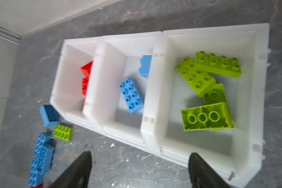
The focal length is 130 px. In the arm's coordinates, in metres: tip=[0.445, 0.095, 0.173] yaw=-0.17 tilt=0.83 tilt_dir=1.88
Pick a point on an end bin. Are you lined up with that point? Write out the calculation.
End bin: pixel (260, 108)
Where the gripper would land if lowered straight down: (177, 134)
Gap right in the image ≈ 0.098 m
Gap up in the image ≈ 0.034 m
Image right, in the arm's axes = (cos(yaw), sin(yaw)) = (cos(-0.17), sin(-0.17)) = (0.986, -0.169)
Image up, in the arm's axes = (-sin(yaw), cos(yaw)) = (0.169, 0.986)
Move = gap right × image right + gap up × image up = 0.098 × (0.986, -0.169) + 0.034 × (0.169, 0.986) = (0.102, 0.017) m
Goal = tip + move = (0.445, 0.095) + (0.102, 0.017) = (0.547, 0.112) m
Length of the move = √(0.102² + 0.017²) = 0.103 m
Lined up (within 0.02 m)? 0.103 ≥ 0.02, so no
